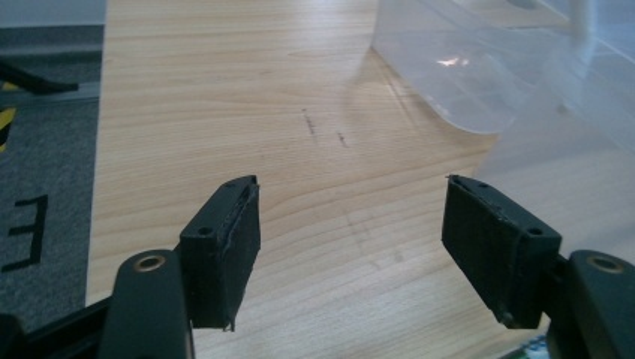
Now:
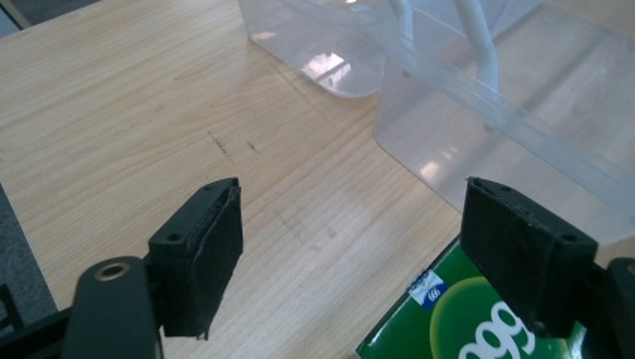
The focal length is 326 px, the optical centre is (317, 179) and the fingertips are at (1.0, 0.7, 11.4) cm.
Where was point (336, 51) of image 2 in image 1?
[459, 84]
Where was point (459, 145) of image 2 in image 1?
[601, 215]
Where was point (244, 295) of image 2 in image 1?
[278, 280]
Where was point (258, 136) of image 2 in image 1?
[350, 132]
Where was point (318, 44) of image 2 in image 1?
[443, 72]
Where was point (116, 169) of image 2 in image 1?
[203, 107]
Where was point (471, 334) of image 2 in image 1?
out of view
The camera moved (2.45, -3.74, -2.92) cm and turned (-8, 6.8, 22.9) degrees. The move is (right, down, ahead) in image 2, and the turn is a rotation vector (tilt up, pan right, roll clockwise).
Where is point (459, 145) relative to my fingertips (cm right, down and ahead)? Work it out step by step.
Match in image 1: (601, 215)
Lens distortion: small
Without the rotation = (601, 215) rotated by (8, -6.8, -22.9) degrees = (528, 71)
Parallax in y = 71 − 145 = -74 px
Pixels from centre = 71 − 179 = -108 px
Depth = (focal length × move down − pixels from centre × move ahead) ÷ parallax = (326 × (-3.74) − (-108) × (-2.92)) ÷ (-74) = (-1219.24 − 315.36) ÷ (-74) = -1534.6 ÷ (-74) = 20.7 cm
Right of the camera = (x − centre x) × depth ÷ focal length = (459 − 317) × 20.7 ÷ 326 = 9.0 cm
Down from the camera = (y − centre y) × depth ÷ focal length = (145 − 179) × 20.7 ÷ 326 = -2.2 cm
From the fingertips = (right, down, depth) − fingertips = (9.0, -2.2, 20.7) − (1.0, 0.7, 11.4) = (8.0, -2.9, 9.3) cm
Would closing now pinch that exact spot? no
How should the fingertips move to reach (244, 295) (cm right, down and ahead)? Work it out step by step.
Match in image 1: (278, 280)
Lens distortion: small
Without the rotation = (278, 280) rotated by (8, -6.8, -22.9) degrees = (274, 249)
Parallax in y = 249 − 295 = -46 px
Pixels from centre = 249 − 179 = 70 px
Depth = (focal length × move down − pixels from centre × move ahead) ÷ parallax = (326 × (-3.74) − 70 × (-2.92)) ÷ (-46) = (-1219.24 − (-204.4)) ÷ (-46) = -1014.84 ÷ (-46) = 22.1 cm
Right of the camera = (x − centre x) × depth ÷ focal length = (244 − 317) × 22.1 ÷ 326 = -4.9 cm
Down from the camera = (y − centre y) × depth ÷ focal length = (295 − 179) × 22.1 ÷ 326 = 7.9 cm
From the fingertips = (right, down, depth) − fingertips = (-4.9, 7.9, 22.1) − (1.0, 0.7, 11.4) = (-5.9, 7.2, 10.7) cm
Would closing now pinch that exact spot? no
